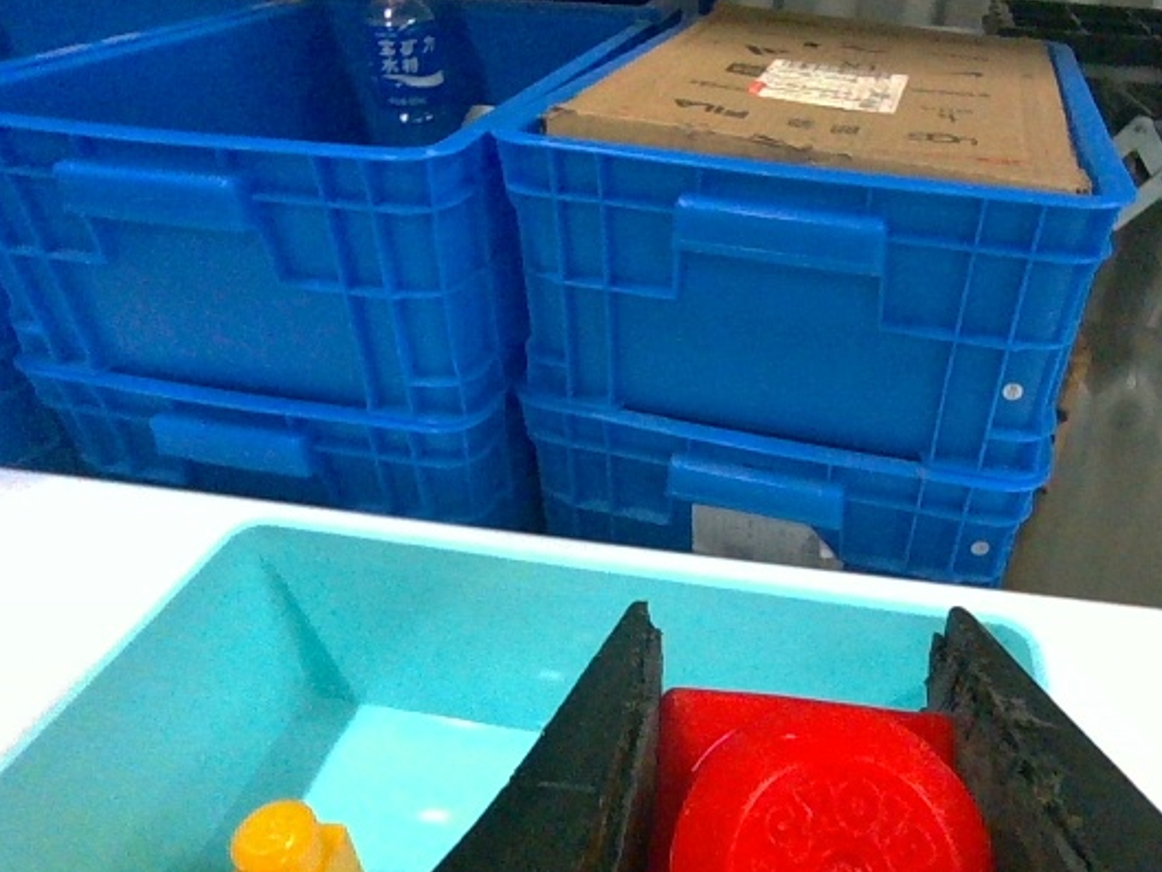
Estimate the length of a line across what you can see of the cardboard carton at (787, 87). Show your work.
True size: about 28.5 cm
Edges: (622, 68), (1065, 120)
Size in pixels = sqrt((1065 - 622)^2 + (120 - 68)^2) = 446 px
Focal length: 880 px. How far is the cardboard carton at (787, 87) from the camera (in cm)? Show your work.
Distance = focal length * true size / size in pixels = 880 * 28.5 / 446 = 56.2 cm
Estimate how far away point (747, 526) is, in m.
0.540
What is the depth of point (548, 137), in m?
0.448
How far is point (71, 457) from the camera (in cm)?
61.0
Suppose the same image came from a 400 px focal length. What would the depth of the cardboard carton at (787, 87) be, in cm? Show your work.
Distance = focal length * true size / size in pixels = 400 * 28.5 / 446 = 25.6 cm
